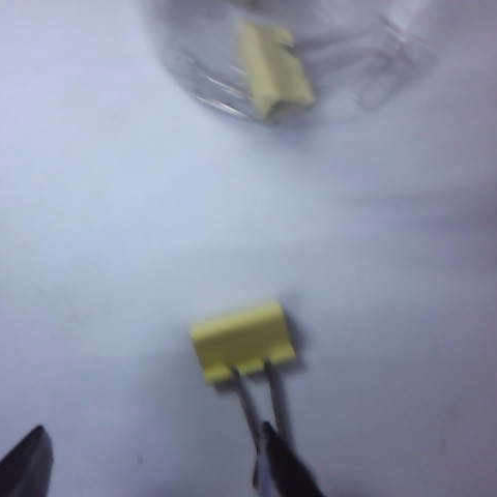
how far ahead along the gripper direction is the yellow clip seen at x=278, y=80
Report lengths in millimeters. 85mm
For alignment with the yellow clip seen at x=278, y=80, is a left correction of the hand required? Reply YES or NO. NO
